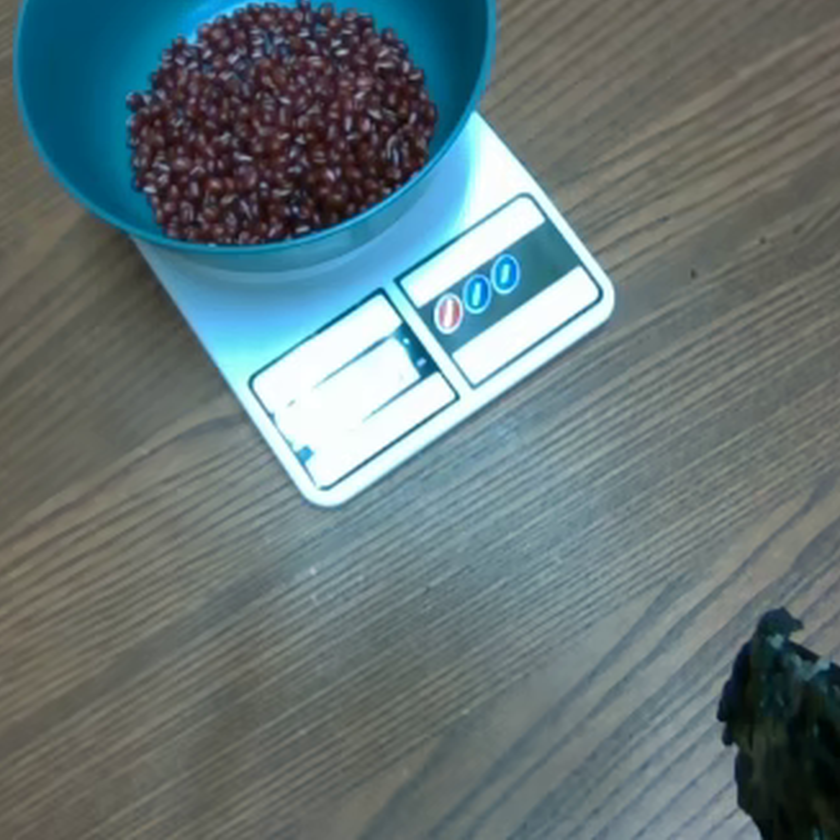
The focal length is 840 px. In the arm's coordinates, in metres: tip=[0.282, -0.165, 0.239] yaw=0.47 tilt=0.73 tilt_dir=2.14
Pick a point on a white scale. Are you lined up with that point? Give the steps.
White scale: pixel (373, 342)
Where the gripper would land, going straight down: (394, 629)
Offset right in the image ≈ -0.007 m
Offset up in the image ≈ 0.114 m
Image right, in the arm's axes = (cos(yaw), sin(yaw)) = (cos(0.47), sin(0.47)) = (0.892, 0.453)
Image up, in the arm's axes = (-sin(yaw), cos(yaw)) = (-0.453, 0.892)
Move = offset right * image right + offset up * image up = -0.007 * (0.892, 0.453) + 0.114 * (-0.453, 0.892) = (-0.058, 0.099) m
Goal = tip + move = (0.282, -0.165) + (-0.058, 0.099) = (0.224, -0.066) m
Length of the move = sqrt((-0.058)^2 + 0.099^2) = 0.115 m
Lined up (within 0.02 m)? 0.115 >= 0.02, so no
